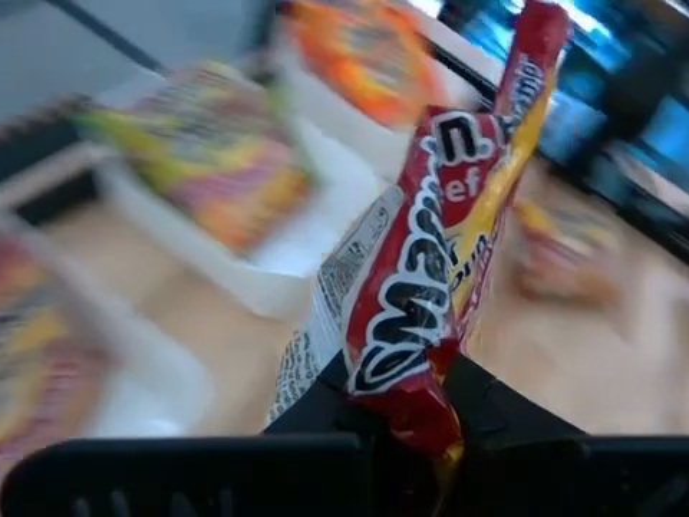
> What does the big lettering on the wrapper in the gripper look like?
White letters with dark outlines
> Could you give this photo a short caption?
Gripper lifting a crumpled food wrapper
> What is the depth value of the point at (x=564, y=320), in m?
0.498m
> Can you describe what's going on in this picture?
A dark gripper is holding up a crumpled red and yellow wrapper close to the camera. Behind it, blurred, are colourful packets, some in white trays, on a light tan surface. There is something dark with bright blue areas at the top right.
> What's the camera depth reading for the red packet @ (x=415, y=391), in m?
0.067m
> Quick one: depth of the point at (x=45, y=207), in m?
0.365m
